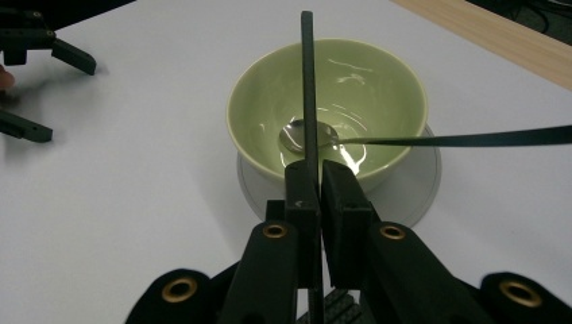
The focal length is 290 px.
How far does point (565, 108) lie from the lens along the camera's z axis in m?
0.246

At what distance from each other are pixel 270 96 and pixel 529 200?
0.657 ft

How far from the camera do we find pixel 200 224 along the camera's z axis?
8.64 inches

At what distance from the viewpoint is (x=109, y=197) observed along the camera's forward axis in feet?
0.785

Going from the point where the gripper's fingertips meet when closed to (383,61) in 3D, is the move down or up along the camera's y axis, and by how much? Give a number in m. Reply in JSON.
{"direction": "up", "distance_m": 0.076}

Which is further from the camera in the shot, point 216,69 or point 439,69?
point 216,69

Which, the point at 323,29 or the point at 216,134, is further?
the point at 323,29

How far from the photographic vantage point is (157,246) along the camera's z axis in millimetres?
213

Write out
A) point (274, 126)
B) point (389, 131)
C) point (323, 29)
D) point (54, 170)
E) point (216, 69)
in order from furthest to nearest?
point (323, 29) > point (216, 69) > point (54, 170) > point (274, 126) > point (389, 131)

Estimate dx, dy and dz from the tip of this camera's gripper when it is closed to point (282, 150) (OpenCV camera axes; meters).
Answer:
(-0.011, -0.015, 0.119)

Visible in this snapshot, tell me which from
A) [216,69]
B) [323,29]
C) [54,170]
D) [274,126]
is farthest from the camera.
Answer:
[323,29]

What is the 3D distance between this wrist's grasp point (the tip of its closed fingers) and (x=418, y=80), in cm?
11.5

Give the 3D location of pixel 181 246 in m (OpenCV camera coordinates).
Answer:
(-0.075, 0.061, 0.212)

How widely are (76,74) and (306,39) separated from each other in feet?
1.061

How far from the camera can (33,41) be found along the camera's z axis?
0.291 meters

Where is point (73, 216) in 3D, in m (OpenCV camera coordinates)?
(-0.170, 0.044, 0.233)

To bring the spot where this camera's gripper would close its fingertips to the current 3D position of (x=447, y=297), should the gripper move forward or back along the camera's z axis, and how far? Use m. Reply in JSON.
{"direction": "back", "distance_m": 0.064}

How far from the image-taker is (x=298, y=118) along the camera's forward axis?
242mm

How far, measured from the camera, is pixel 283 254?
0.060m

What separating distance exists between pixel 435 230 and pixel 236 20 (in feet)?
1.053

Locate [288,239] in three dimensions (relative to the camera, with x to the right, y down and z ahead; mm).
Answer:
(1, 17, 65)

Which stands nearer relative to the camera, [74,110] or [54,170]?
[54,170]

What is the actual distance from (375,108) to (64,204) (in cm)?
26.3

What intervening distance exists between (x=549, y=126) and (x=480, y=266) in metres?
0.142

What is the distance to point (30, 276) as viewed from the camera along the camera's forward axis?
0.688 ft

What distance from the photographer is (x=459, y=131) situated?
9.56 inches

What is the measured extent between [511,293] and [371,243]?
1.01 inches
